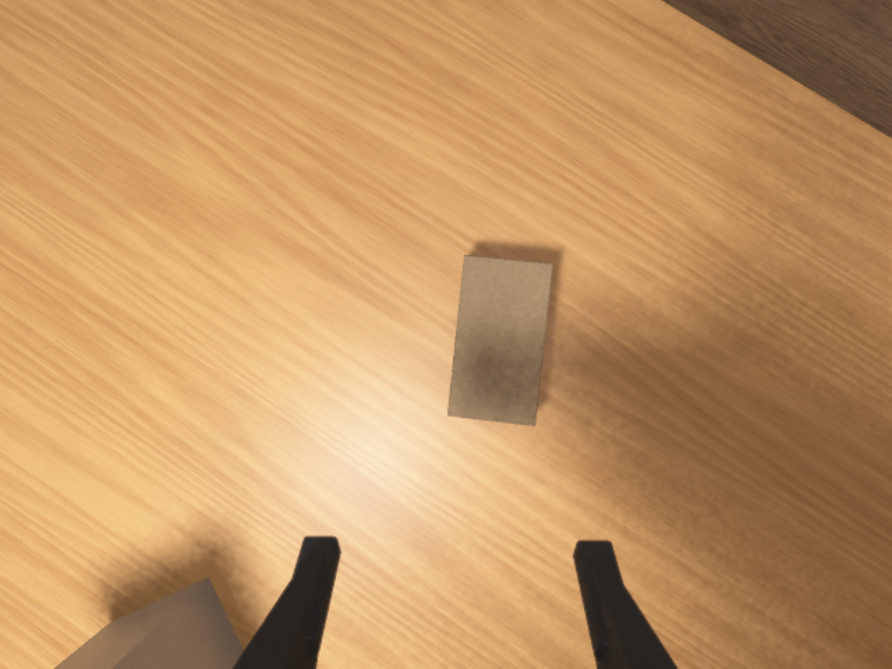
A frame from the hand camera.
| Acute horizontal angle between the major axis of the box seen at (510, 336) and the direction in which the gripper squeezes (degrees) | 84° |
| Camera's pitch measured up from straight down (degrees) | 4° |
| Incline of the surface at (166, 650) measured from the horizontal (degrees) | 90° |
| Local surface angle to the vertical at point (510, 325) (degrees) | 90° |
